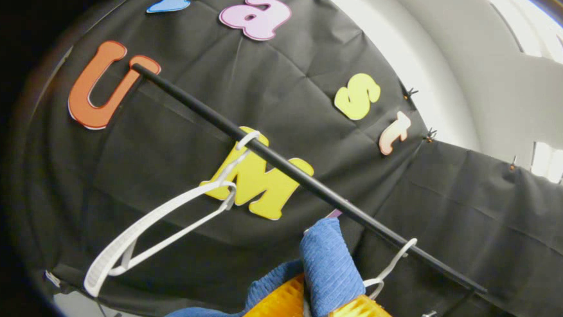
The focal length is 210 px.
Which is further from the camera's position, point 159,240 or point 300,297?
point 159,240

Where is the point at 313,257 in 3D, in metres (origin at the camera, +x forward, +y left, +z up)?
(0.117, -0.019, -0.072)

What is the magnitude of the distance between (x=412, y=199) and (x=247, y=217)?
0.822 meters

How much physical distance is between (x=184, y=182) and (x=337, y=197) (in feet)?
1.702

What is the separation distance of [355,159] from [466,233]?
0.661 metres

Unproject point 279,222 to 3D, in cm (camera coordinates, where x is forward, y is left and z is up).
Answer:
(77.4, 1.4, -28.5)

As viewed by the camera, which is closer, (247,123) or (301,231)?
(247,123)

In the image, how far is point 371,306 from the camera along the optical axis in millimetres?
75

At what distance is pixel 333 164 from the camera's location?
2.605 feet

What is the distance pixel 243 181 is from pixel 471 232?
0.991 metres

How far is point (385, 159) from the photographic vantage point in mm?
938

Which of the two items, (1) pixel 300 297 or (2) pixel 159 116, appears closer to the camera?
(1) pixel 300 297

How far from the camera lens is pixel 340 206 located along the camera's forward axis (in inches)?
8.70

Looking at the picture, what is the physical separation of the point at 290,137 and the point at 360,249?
0.754 m

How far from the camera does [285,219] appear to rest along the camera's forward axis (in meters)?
0.784

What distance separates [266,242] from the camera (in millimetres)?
773

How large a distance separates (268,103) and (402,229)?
34.92 inches

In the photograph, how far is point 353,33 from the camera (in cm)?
63.9

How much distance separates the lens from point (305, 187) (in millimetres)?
229

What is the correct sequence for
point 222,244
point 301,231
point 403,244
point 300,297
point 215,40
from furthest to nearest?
point 301,231 > point 222,244 > point 215,40 > point 403,244 > point 300,297

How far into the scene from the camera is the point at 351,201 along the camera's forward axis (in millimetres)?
928

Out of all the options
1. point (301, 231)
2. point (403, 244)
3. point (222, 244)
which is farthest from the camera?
point (301, 231)

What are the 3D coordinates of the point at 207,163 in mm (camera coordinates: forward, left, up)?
(606, 227, -12)
